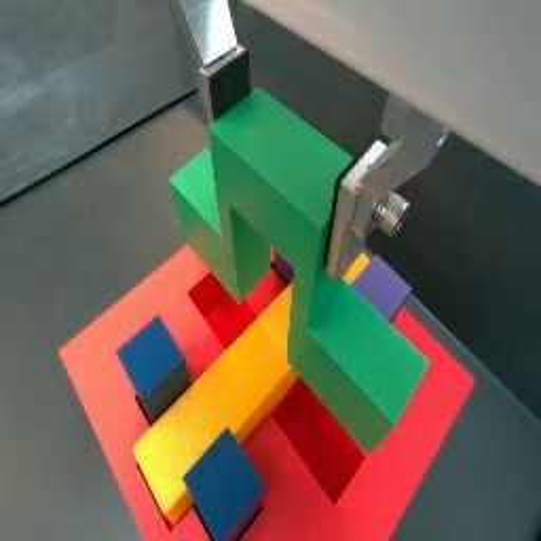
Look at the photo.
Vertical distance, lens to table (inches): 11
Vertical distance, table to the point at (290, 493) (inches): 2
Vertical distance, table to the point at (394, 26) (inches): 10
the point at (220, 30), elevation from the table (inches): 9
